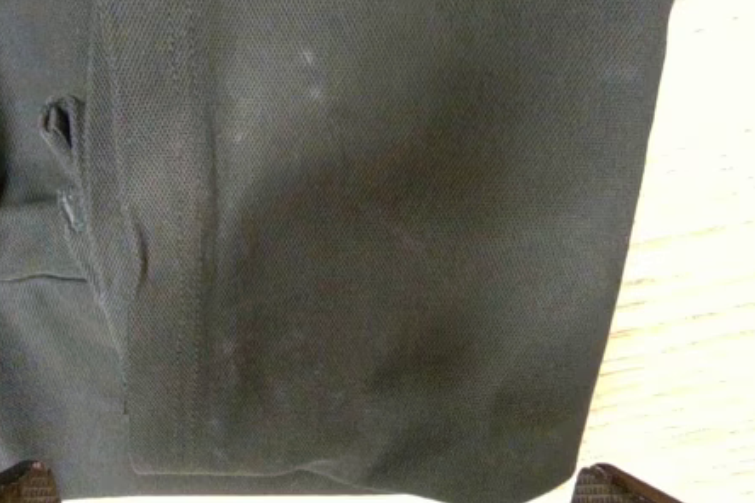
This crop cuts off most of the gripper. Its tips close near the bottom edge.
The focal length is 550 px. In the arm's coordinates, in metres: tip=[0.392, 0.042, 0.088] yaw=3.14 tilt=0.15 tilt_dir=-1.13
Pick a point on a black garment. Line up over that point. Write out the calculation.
Black garment: at (267, 298)
Spot straight below the gripper: (330, 331)
Error right in the picture ≈ -0.019 m
Error up in the picture ≈ 0.011 m
Picture right, in the arm's axes = (cos(yaw), sin(yaw)) = (cos(3.14), sin(3.14)) = (-1.000, 0.002)
Picture up, in the arm's axes = (-sin(yaw), cos(yaw)) = (-0.002, -1.000)
Move = error right × picture right + error up × picture up = -0.019 × (-1.000, 0.002) + 0.011 × (-0.002, -1.000) = (0.019, -0.011) m
New position = tip + move = (0.392, 0.042) + (0.019, -0.011) = (0.411, 0.031) m
Distance to move = √(0.019² + (-0.011)²) = 0.022 m
Already lined up (within 0.02 m)? 0.022 ≥ 0.02, so no
